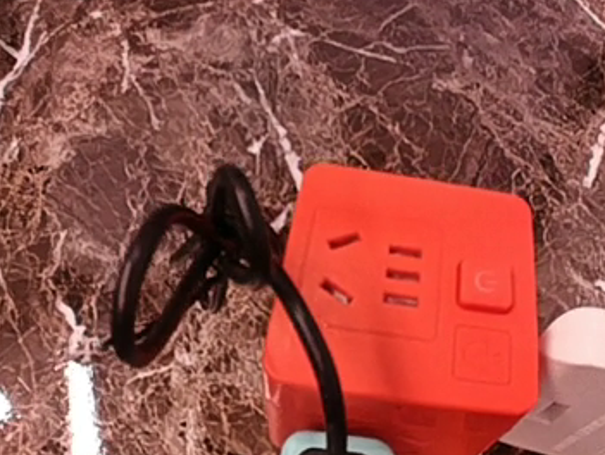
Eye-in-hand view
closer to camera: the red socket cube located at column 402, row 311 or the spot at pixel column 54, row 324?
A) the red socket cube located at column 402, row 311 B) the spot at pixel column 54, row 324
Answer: A
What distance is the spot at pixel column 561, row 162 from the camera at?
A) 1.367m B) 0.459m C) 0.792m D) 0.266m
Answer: D
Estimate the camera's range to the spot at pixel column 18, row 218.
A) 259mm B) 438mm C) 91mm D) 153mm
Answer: A
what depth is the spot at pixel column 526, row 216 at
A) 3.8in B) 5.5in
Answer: B
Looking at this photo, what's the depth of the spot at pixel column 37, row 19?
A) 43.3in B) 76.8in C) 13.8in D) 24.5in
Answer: C
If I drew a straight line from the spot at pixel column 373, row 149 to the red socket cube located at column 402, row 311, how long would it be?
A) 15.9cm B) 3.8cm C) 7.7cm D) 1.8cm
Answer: A
